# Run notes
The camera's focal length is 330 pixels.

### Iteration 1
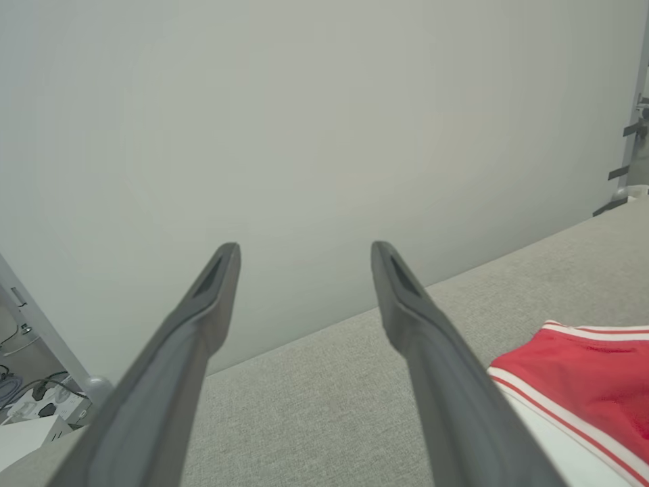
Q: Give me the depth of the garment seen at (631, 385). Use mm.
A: 244 millimeters
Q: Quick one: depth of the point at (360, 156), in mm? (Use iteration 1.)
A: 543 millimeters
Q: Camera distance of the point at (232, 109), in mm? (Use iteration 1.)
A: 446 millimeters

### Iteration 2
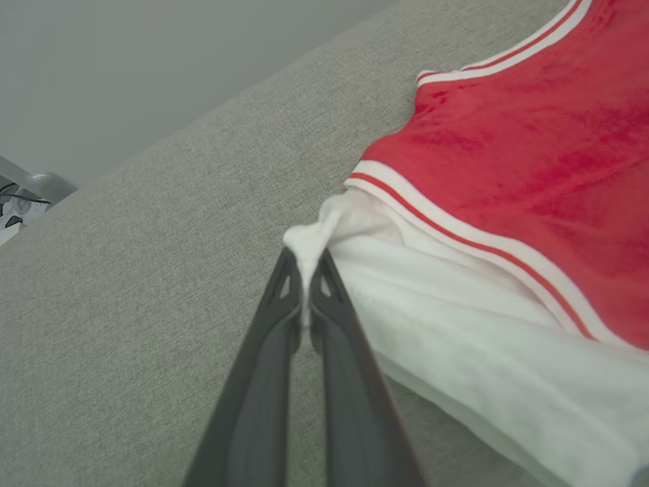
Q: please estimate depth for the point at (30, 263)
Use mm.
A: 219 millimeters
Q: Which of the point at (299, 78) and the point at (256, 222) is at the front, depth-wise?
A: the point at (256, 222)
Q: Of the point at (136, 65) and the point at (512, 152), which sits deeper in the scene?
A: the point at (136, 65)
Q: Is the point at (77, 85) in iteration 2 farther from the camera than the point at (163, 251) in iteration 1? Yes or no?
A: no
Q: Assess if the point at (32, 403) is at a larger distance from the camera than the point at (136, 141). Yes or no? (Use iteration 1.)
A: yes
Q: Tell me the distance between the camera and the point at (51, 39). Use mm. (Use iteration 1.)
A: 344 millimeters
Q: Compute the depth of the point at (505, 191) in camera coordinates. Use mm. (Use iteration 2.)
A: 153 millimeters
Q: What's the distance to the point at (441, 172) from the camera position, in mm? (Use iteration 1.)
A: 608 millimeters
